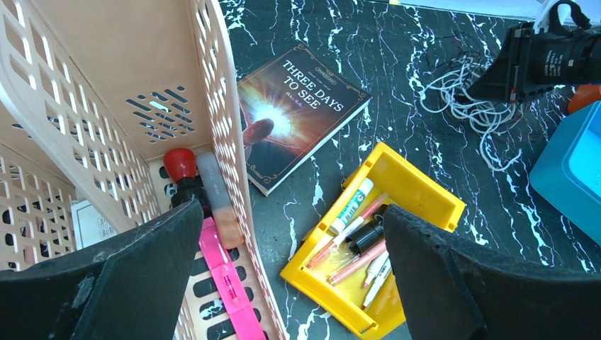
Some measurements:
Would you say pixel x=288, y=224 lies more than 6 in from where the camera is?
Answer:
Yes
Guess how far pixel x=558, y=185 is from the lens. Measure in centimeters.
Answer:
42.7 cm or so.
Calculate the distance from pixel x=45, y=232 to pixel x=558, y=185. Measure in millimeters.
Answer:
About 607 mm apart.
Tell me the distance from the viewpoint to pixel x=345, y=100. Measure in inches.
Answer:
Maybe 17.0 in.
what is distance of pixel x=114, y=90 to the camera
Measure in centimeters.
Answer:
Somewhere near 23.2 cm.
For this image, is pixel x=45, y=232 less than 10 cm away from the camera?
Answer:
No
